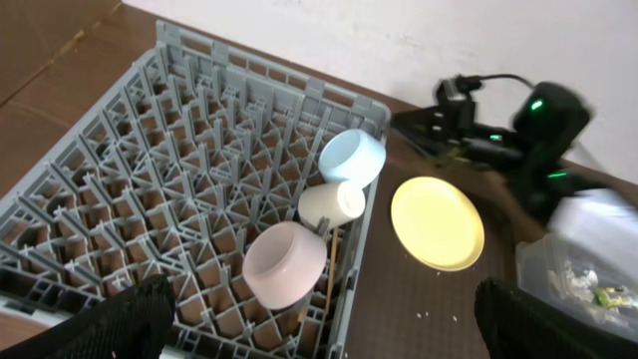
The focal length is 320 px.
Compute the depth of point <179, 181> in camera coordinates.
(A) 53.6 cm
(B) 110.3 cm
A
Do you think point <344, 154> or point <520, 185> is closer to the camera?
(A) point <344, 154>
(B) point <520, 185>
B
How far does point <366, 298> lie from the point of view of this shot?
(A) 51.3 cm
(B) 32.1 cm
A
